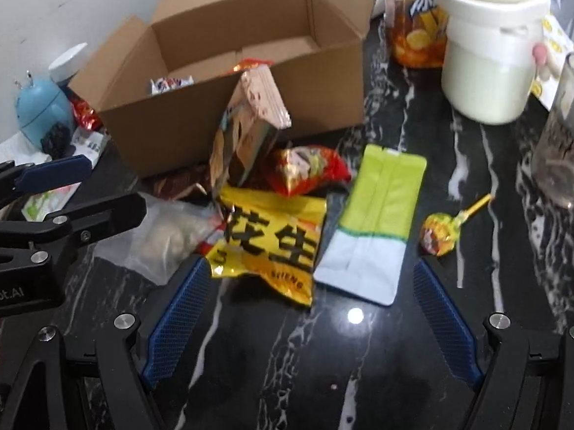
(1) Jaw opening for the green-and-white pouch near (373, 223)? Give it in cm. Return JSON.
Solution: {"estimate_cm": 5.0}
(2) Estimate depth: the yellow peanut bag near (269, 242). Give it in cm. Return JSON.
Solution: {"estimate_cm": 17.8}
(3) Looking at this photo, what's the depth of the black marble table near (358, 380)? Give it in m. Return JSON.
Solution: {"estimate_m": 0.144}
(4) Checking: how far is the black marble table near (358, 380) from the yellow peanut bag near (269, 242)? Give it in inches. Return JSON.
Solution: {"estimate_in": 3.9}
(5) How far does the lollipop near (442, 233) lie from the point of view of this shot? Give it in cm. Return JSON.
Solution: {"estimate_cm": 17.6}
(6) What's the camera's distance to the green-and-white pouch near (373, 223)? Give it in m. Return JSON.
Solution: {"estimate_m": 0.203}
